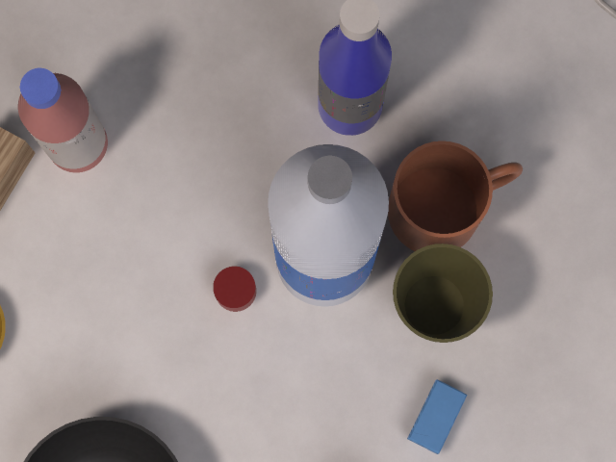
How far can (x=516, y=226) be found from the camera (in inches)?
46.29

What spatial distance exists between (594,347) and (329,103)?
12.65 inches

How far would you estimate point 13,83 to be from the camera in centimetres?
120.3

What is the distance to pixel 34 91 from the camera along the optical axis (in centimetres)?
102.1

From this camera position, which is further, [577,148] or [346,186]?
[577,148]

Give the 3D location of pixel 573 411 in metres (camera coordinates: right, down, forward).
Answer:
(0.234, 0.159, 1.143)

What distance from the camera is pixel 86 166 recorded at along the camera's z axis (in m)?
1.174

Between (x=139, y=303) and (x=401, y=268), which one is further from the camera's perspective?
(x=139, y=303)

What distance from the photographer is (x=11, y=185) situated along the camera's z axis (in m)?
1.171

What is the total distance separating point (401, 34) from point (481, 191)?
7.07 inches

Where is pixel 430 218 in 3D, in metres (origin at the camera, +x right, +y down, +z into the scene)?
(0.111, -0.011, 1.173)

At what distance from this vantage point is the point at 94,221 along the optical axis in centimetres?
117.7

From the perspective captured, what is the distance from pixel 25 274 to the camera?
3.830 feet

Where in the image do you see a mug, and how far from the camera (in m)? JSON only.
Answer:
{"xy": [443, 194], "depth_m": 1.177}

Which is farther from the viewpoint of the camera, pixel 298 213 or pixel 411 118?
pixel 411 118

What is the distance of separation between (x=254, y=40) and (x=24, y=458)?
433mm

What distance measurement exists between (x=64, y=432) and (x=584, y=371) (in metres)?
0.458

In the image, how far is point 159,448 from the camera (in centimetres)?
109.7
